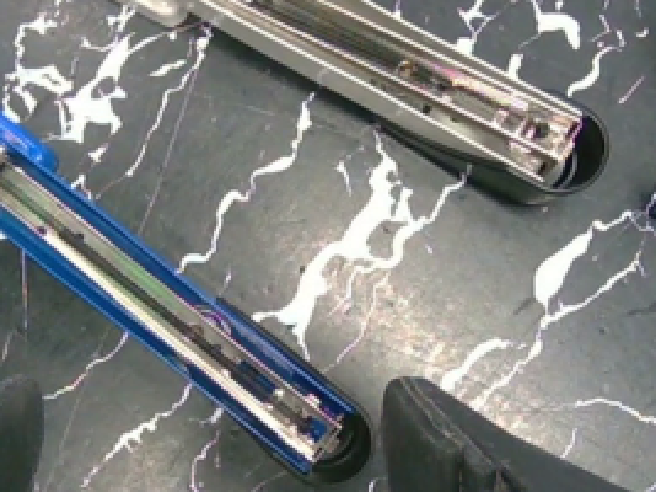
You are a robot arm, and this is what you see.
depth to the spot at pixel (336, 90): 0.242 m
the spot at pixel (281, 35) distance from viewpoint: 0.235 m
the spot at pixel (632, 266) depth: 0.240 m
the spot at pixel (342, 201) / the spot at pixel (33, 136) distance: 0.106 m
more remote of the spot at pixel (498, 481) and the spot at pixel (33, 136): The spot at pixel (33, 136)
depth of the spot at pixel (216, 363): 0.212 m
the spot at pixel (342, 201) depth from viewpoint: 0.245 m
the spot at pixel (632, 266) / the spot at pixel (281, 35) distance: 0.129 m
